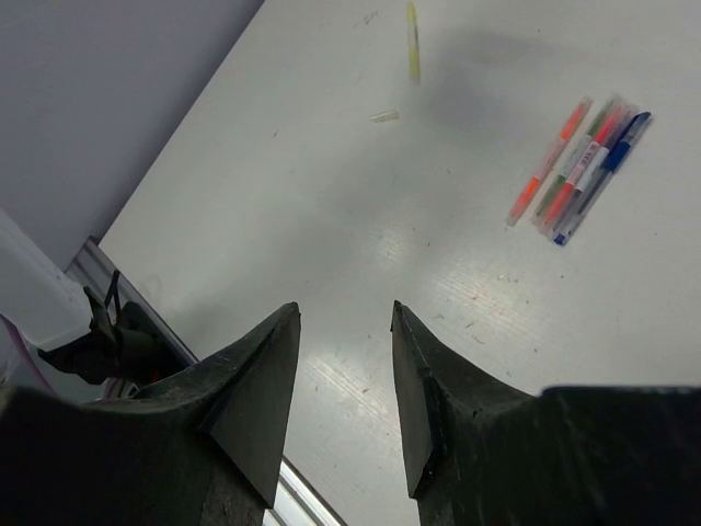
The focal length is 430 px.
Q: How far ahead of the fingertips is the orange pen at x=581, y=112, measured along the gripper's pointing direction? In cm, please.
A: That'd be 31.3 cm.
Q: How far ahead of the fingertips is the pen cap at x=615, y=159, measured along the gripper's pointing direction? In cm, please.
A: That'd be 25.0 cm.
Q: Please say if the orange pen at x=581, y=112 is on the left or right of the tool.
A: Right for the orange pen at x=581, y=112.
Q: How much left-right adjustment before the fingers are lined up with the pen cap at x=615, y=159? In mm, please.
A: 243 mm right.
